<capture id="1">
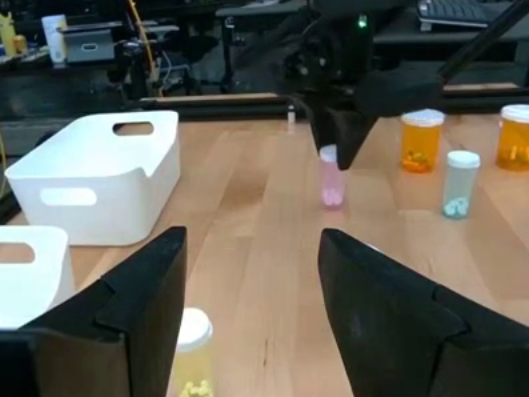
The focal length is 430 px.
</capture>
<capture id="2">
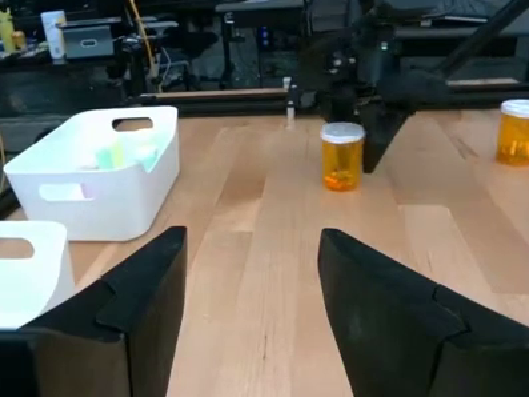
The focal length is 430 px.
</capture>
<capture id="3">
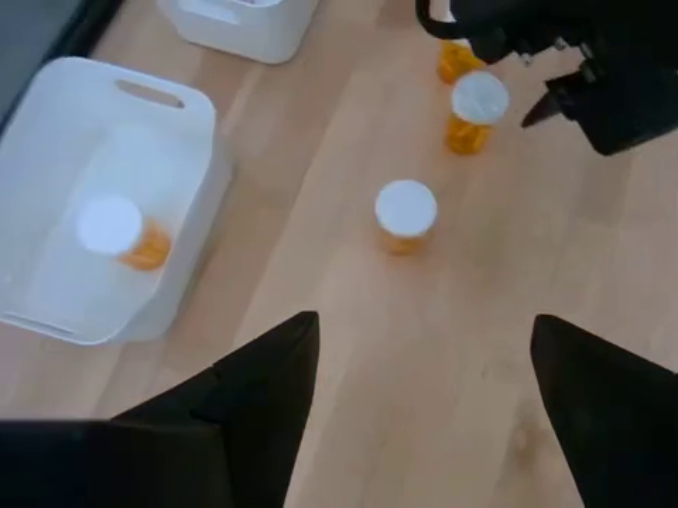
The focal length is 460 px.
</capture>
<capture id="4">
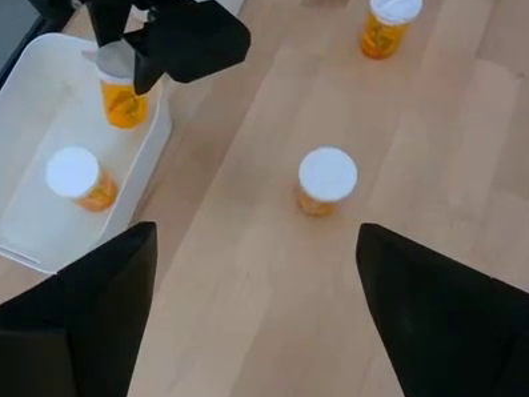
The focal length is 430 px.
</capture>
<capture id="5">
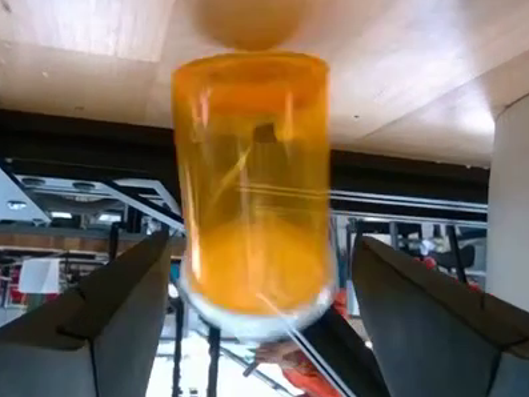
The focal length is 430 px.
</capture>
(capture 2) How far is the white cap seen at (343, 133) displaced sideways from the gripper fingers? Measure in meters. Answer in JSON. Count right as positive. {"right_m": 0.126}
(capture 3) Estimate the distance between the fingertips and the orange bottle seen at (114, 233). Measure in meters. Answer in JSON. {"estimate_m": 0.290}
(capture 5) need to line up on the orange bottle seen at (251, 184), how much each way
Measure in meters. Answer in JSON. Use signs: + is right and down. {"right_m": -0.001, "down_m": -0.015}
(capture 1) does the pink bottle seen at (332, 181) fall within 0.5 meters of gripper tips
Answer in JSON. {"estimate": true}
